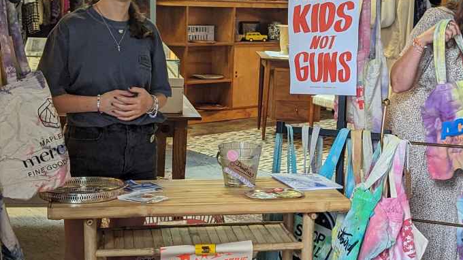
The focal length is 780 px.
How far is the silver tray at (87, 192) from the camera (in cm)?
217.0
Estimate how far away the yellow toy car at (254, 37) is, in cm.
799.6
